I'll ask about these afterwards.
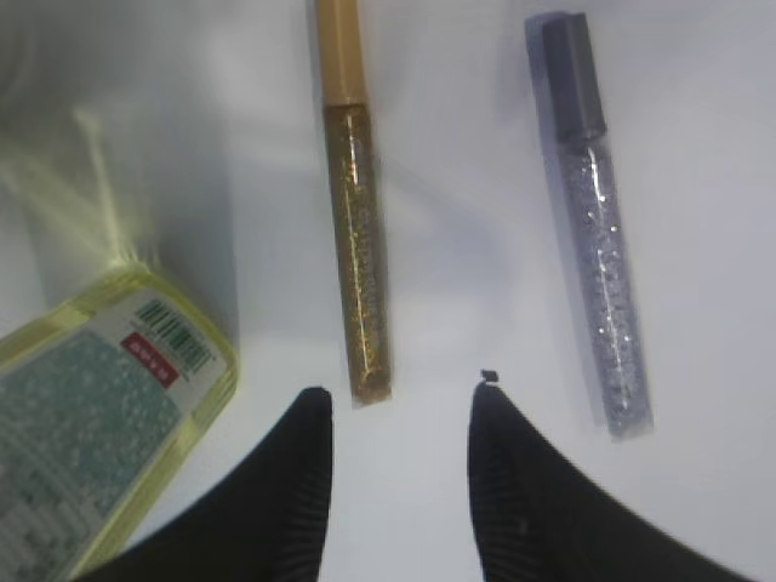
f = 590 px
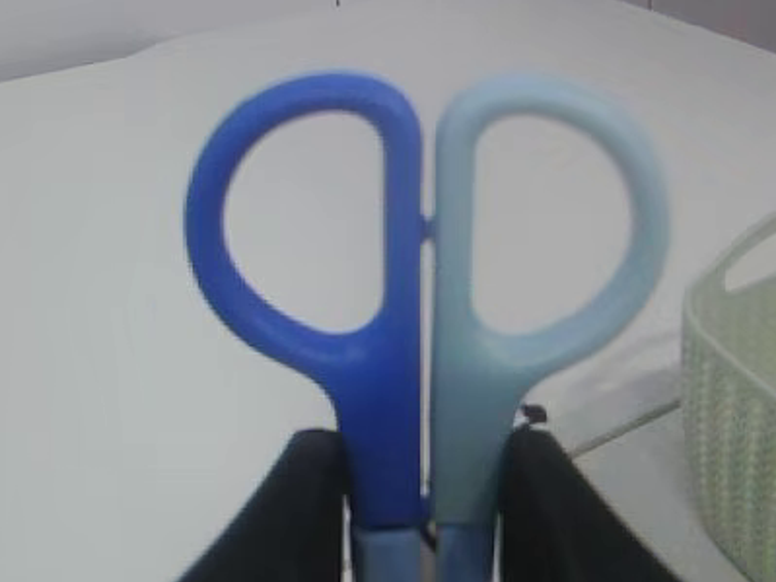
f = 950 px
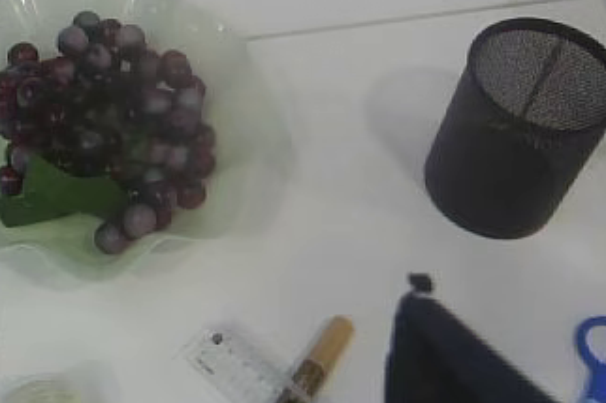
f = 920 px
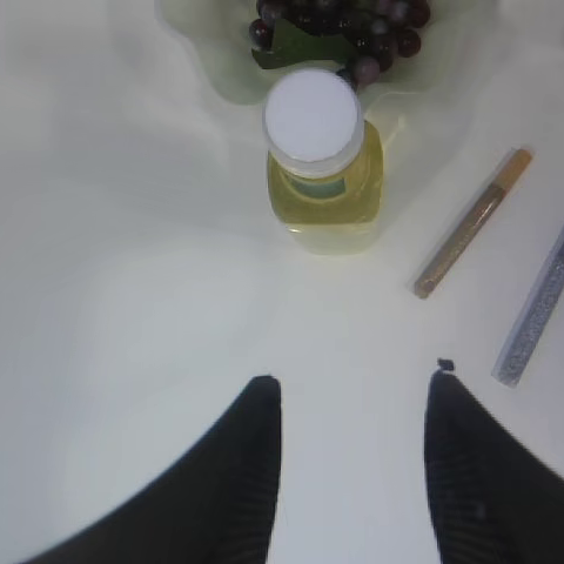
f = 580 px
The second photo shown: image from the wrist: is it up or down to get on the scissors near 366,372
Looks like up.

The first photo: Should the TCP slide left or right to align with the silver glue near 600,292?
Right, as far as I can tell.

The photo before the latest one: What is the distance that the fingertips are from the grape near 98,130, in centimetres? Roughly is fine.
It's 41 centimetres.

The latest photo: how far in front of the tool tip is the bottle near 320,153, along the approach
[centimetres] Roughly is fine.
It's 13 centimetres.

